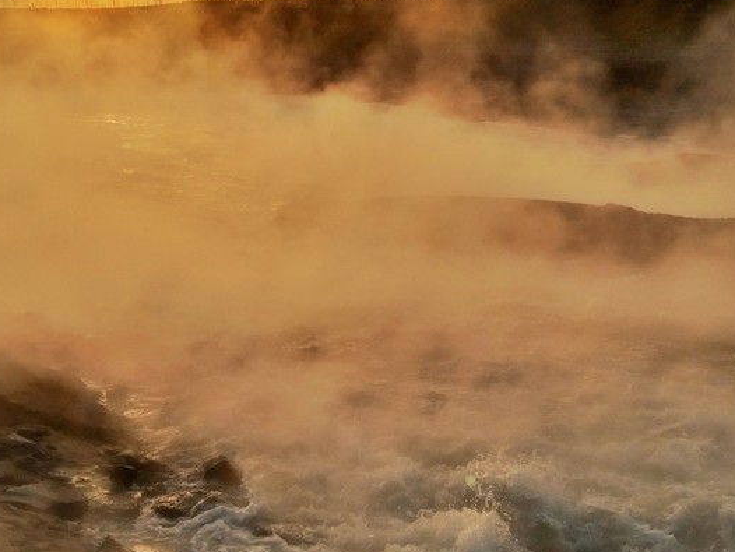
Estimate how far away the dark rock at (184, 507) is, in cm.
518.8
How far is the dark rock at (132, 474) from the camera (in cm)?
555.1
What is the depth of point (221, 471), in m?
5.539
